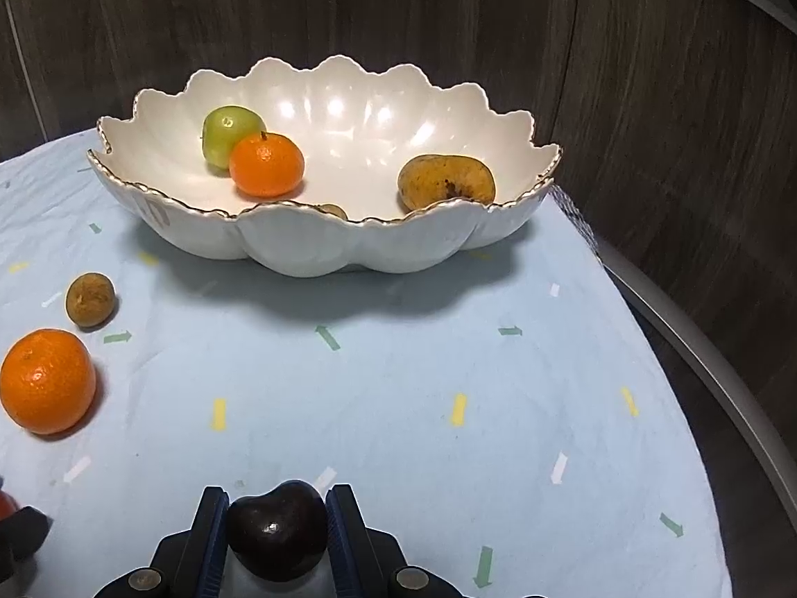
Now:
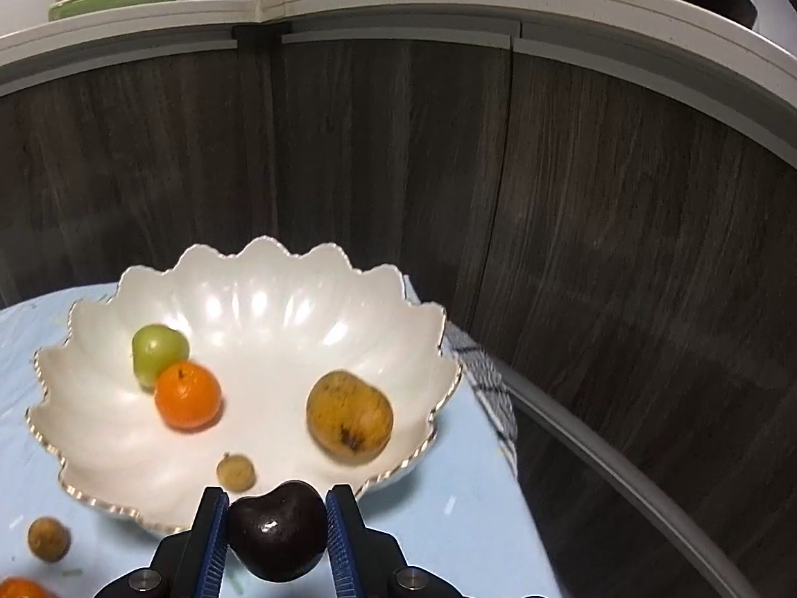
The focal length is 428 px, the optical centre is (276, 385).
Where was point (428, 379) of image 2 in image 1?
[524, 165]
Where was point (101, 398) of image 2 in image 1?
[167, 176]
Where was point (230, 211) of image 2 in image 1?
hidden
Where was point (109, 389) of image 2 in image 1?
[175, 171]
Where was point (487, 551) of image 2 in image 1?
[599, 337]
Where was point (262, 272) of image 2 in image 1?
[338, 84]
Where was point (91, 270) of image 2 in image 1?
hidden
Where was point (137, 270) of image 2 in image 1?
[207, 73]
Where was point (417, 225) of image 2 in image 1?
[487, 78]
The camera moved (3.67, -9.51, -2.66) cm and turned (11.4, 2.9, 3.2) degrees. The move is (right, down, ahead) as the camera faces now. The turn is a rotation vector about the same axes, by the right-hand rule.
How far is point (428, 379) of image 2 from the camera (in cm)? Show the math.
Match in image 1: (524, 165)
Lens distortion: too large to triangulate
Depth by eye ≈ 26.1 cm
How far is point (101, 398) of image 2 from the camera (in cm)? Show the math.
Match in image 1: (167, 176)
Lens distortion: too large to triangulate
Depth by eye ≈ 30.8 cm
